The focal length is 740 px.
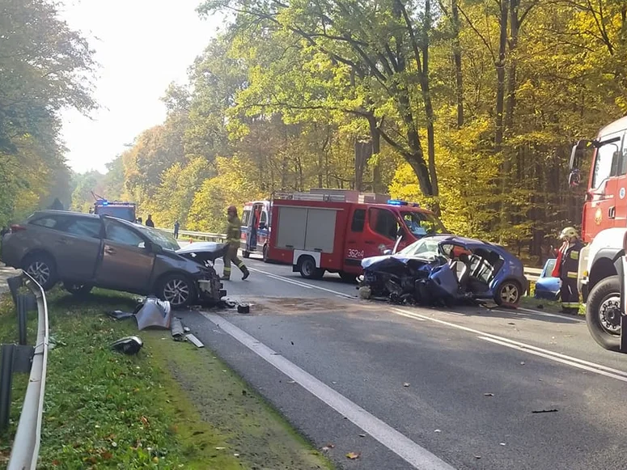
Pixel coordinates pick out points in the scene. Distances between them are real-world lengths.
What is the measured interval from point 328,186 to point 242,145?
7.19m

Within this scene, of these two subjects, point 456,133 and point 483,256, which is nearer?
point 483,256

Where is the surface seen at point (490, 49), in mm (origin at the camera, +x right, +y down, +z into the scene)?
(5946, -6221, 24802)

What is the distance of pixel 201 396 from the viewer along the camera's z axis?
6.55 m

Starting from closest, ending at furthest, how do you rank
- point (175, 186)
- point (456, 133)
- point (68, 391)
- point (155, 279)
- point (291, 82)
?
point (68, 391) < point (155, 279) < point (456, 133) < point (291, 82) < point (175, 186)

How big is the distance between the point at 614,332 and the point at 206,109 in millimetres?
42351

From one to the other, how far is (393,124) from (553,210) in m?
9.24

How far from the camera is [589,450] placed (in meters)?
5.11

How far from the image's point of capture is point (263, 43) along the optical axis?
28441mm

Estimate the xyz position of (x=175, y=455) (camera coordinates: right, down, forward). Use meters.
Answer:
(-0.89, 1.42, 4.74)

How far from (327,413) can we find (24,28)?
55.7 feet

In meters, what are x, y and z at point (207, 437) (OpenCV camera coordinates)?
(-0.76, 1.45, 5.30)

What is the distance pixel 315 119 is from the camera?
28.1 m

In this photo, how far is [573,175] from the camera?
1214 cm

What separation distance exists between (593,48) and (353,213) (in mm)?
7783

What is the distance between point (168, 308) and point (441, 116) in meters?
17.1

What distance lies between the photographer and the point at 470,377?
758 cm

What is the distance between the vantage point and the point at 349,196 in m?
20.9

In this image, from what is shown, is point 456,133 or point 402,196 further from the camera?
point 402,196

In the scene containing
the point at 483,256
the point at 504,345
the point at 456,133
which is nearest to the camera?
the point at 504,345

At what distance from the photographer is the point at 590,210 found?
1175 centimetres

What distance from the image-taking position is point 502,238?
22551 mm

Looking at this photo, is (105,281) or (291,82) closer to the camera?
(105,281)
